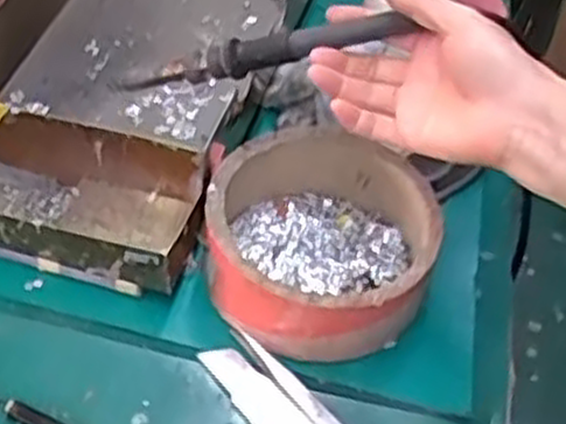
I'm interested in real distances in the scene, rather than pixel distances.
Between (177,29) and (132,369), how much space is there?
0.873 feet

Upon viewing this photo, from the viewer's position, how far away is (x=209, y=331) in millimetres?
488

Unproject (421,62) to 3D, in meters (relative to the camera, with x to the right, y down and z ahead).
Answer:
(0.071, -0.076, 0.463)

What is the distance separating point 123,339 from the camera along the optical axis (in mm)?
474

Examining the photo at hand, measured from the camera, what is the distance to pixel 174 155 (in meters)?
0.477

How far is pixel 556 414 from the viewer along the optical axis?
111.0 centimetres

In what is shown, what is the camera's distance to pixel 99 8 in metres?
0.632

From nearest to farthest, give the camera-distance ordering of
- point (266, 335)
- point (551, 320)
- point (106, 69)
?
point (266, 335) → point (106, 69) → point (551, 320)

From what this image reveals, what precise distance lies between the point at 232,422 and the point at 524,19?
2.973 feet

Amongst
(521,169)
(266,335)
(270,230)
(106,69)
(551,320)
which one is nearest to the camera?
(521,169)

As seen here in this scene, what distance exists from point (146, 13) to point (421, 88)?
0.258 metres

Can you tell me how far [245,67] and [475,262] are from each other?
17.5 centimetres

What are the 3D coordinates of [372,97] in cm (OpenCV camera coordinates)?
(4.7, -6.0, 47.5)

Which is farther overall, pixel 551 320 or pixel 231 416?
pixel 551 320

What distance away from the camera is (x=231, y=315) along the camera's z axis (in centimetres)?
47.9

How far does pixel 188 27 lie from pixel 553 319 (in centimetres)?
74.1

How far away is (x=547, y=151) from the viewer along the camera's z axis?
0.410m

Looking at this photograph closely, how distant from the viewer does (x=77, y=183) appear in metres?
0.509

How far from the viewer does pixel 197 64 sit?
507 millimetres

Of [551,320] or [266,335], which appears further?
[551,320]

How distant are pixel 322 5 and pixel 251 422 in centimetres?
33.9

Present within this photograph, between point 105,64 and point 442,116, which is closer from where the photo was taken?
point 442,116

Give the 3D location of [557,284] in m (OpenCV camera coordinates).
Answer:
(0.357, 0.094, 1.203)
